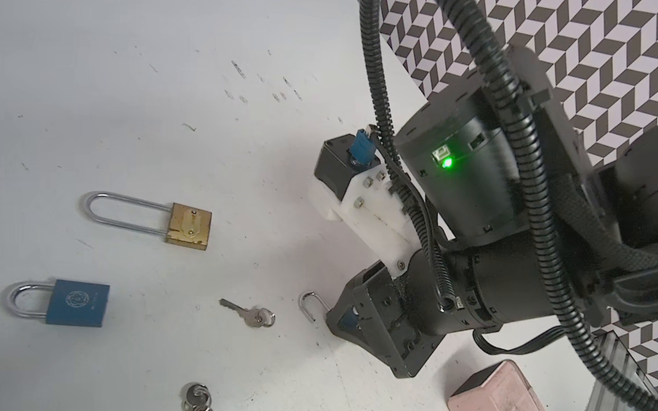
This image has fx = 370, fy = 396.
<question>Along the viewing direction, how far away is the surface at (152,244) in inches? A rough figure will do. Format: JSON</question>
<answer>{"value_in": 11}</answer>
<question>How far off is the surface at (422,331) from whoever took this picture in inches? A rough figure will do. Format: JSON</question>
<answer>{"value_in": 9}</answer>
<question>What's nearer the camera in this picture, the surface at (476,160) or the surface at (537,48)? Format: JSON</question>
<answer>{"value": "surface at (476,160)"}</answer>
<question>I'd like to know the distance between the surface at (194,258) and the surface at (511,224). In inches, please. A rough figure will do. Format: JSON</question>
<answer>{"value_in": 9}</answer>
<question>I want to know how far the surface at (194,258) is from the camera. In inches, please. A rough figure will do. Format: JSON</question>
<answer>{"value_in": 12}</answer>
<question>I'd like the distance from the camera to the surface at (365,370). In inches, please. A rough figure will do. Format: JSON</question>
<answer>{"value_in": 12}</answer>
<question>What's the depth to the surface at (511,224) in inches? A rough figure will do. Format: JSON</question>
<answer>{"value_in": 6}</answer>
